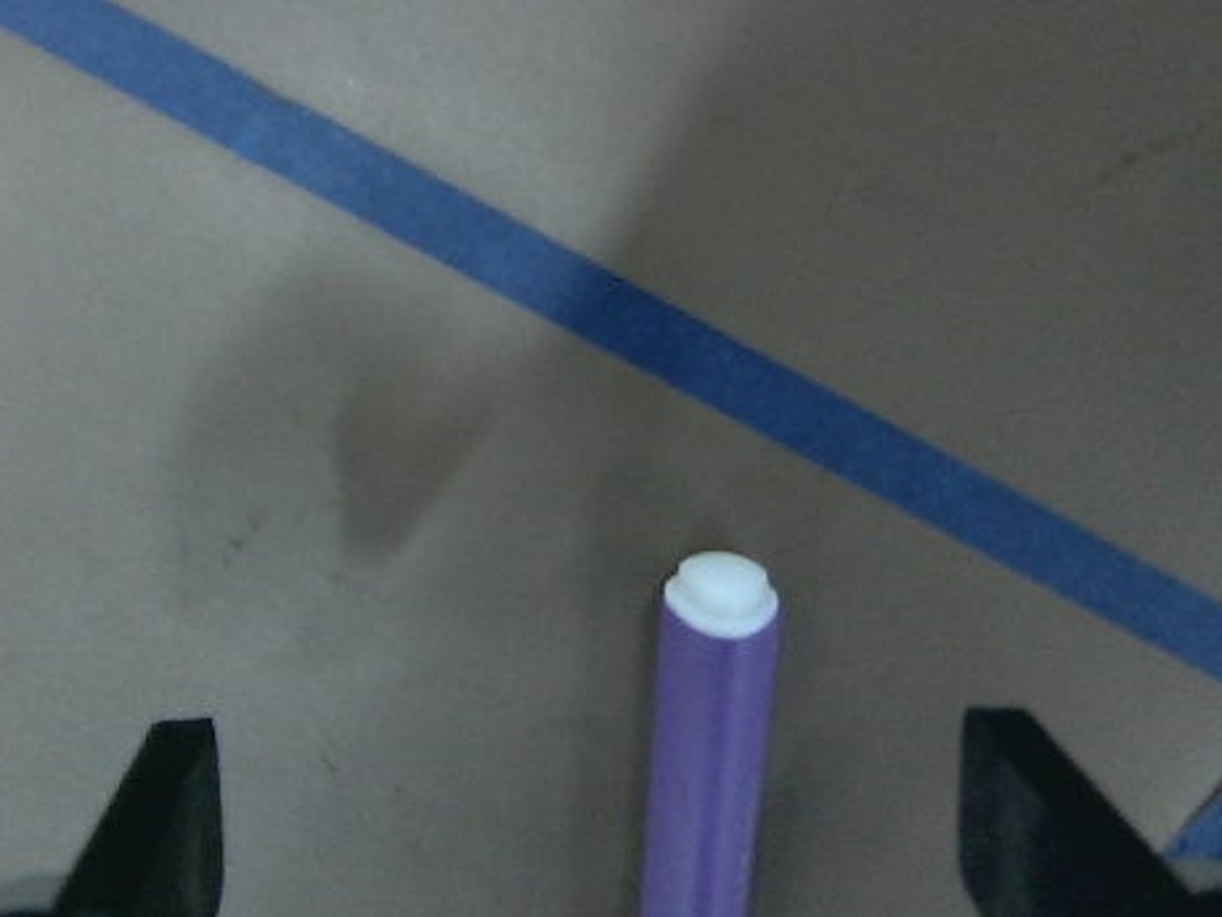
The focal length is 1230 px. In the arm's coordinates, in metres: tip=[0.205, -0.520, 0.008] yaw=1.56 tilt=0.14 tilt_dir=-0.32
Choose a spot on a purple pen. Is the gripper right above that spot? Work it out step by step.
Purple pen: at (719, 634)
Where the gripper would land: (578, 660)
Gap right in the image: about 0.018 m
Gap up in the image: about 0.011 m
Image right, in the arm's axes = (cos(yaw), sin(yaw)) = (cos(1.56), sin(1.56)) = (0.011, 1.000)
Image up, in the arm's axes = (-sin(yaw), cos(yaw)) = (-1.000, 0.011)
Move = gap right * image right + gap up * image up = 0.018 * (0.011, 1.000) + 0.011 * (-1.000, 0.011) = (-0.011, 0.018) m
Goal = tip + move = (0.205, -0.520) + (-0.011, 0.018) = (0.194, -0.502) m
Length of the move = sqrt((-0.011)^2 + 0.018^2) = 0.021 m
Lined up (within 0.02 m)? 0.021 >= 0.02, so no
